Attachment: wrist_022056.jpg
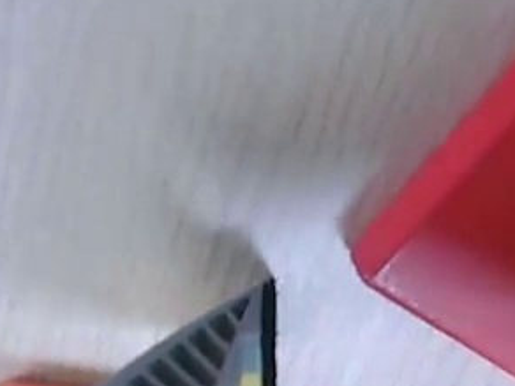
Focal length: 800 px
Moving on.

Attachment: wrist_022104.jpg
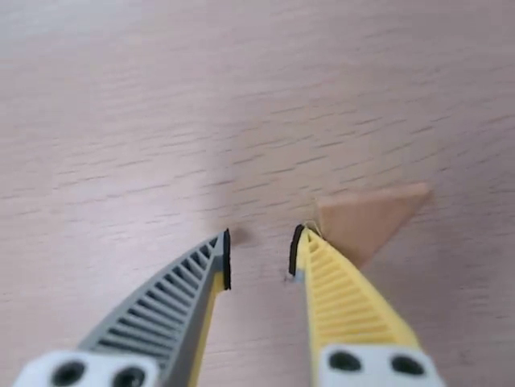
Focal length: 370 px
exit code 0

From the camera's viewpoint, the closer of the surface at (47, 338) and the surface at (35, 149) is the surface at (35, 149).
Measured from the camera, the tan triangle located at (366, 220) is 4.4 inches away.
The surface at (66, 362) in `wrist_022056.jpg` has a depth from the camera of 4.4 inches.
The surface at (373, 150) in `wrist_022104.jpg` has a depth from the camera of 4.1 inches.
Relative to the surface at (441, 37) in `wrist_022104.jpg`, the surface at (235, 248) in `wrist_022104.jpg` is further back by 0.9 inches.
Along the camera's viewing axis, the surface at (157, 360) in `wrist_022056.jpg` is 4.1 inches out.
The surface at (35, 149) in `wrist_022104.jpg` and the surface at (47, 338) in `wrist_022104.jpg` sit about 2.8 inches from each other.
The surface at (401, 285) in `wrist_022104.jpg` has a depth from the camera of 4.7 inches.
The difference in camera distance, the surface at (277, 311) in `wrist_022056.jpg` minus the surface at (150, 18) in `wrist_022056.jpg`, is 0.8 inches.
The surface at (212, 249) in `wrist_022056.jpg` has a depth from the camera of 4.3 inches.
